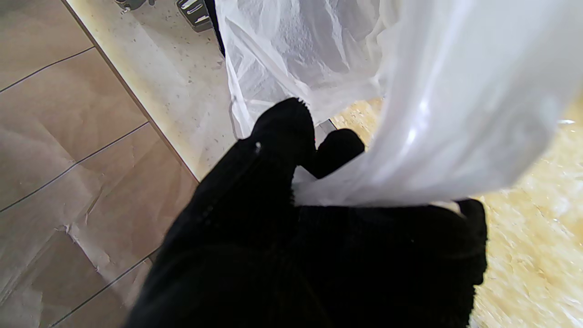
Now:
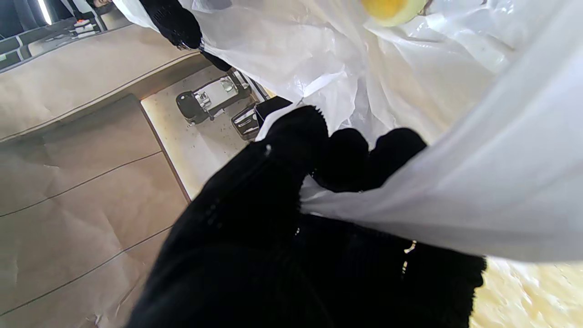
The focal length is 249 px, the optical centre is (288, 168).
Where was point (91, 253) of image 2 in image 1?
[40, 167]
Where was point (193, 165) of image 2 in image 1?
[138, 63]
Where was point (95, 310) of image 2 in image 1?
[62, 220]
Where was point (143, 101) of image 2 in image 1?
out of view
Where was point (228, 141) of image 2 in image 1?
[177, 33]
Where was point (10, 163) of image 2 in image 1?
out of view
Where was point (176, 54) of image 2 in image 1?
out of view
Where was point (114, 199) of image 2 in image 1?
[49, 108]
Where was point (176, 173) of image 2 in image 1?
[119, 74]
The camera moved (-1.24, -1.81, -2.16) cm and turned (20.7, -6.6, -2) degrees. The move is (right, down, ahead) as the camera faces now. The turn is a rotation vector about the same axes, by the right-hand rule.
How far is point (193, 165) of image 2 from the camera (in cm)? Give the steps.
Same point in image 1: (138, 63)
Lens distortion: small
With the camera's turn undone = (138, 63) rotated by (-20.7, 6.6, 2) degrees = (186, 158)
Shift in x = 186 - 193 = -7 px, too small to triangulate
Estimated depth ≈ 66.9 cm
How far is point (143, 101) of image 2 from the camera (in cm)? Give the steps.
Same point in image 1: out of view, so can't triangulate
Estimated depth ≈ 76.5 cm
